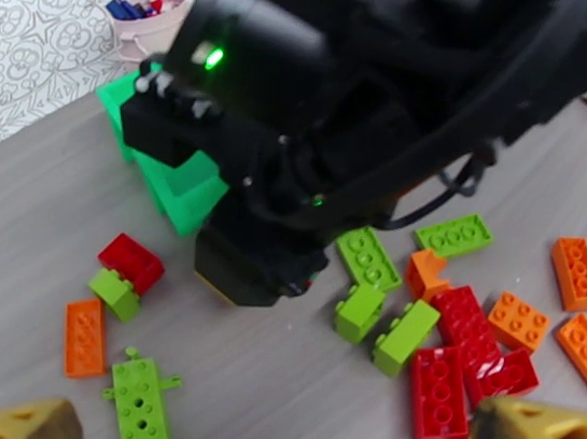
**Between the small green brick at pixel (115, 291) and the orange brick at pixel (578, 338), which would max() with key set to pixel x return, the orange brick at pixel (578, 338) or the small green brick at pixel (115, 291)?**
the orange brick

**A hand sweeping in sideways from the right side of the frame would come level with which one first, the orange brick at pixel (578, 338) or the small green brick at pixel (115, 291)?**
the orange brick

